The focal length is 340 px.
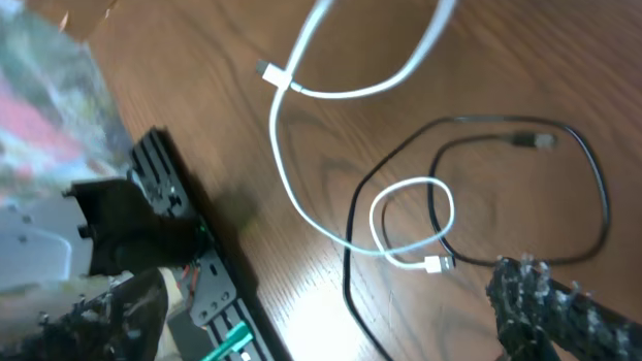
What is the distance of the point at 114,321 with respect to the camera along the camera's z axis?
74mm

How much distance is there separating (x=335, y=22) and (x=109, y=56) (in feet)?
1.53

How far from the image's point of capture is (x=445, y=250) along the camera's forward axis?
0.33 meters

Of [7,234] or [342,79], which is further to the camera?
[342,79]

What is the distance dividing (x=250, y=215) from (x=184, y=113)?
21.2cm

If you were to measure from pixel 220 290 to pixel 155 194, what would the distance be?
171 mm

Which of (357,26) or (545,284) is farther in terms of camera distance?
(357,26)

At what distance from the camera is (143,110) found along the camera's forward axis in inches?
21.98

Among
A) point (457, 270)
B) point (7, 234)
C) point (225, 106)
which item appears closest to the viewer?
point (7, 234)

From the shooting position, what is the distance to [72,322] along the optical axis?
0.214 feet

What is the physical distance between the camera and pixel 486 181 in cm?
33.2

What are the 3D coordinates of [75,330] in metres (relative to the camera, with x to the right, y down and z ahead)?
(-0.047, 0.029, 0.063)

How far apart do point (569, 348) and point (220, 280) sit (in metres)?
0.37

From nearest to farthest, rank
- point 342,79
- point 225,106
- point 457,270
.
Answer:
1. point 457,270
2. point 342,79
3. point 225,106

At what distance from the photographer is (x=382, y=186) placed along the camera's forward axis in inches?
14.65

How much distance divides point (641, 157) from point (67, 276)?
0.49 metres

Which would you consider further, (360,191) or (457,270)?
(360,191)

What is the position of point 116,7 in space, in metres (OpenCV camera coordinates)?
(-0.416, -0.351, 0.666)

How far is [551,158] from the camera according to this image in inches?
12.39

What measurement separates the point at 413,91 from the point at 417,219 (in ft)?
0.48

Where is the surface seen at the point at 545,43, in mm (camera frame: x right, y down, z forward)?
(230, -140, 340)

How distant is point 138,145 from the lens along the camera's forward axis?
1.679ft

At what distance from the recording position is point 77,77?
0.75 meters
